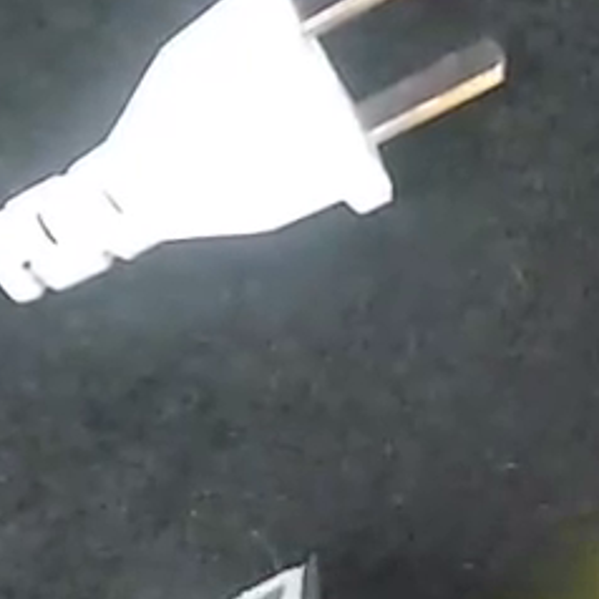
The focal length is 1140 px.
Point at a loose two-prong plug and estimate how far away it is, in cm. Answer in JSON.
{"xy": [220, 122], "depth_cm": 10.7}
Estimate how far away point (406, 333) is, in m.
0.127
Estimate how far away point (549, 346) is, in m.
0.130
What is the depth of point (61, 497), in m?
0.122
